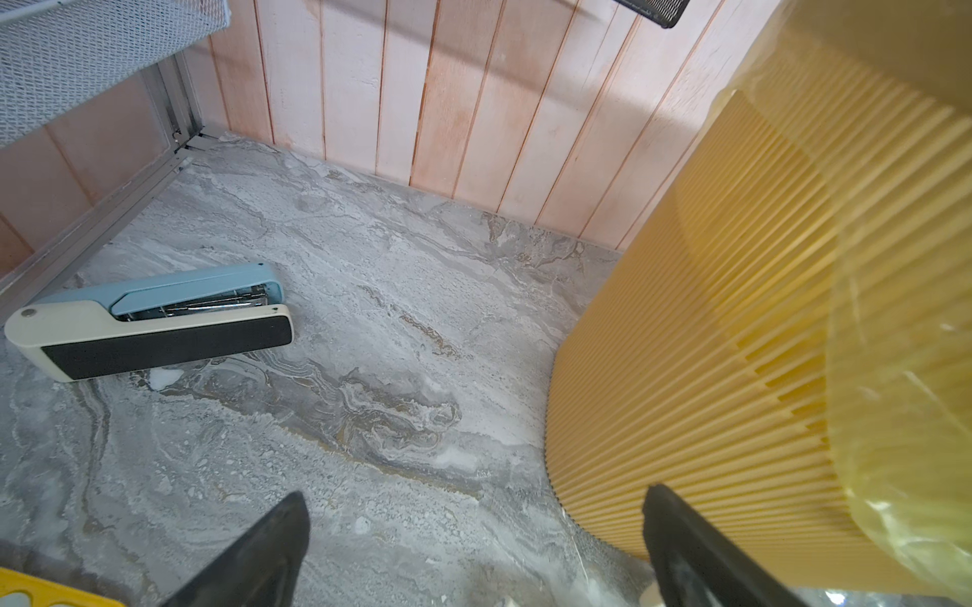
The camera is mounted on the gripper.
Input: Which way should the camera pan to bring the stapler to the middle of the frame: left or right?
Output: Left.
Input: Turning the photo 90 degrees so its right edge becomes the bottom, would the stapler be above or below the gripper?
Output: Above.
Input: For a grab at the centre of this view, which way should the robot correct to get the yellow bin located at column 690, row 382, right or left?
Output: Right.
